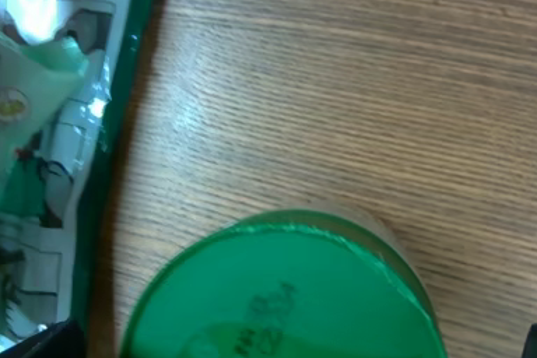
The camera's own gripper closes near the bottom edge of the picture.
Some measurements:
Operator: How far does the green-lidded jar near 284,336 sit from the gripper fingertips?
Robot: approx 15 millimetres
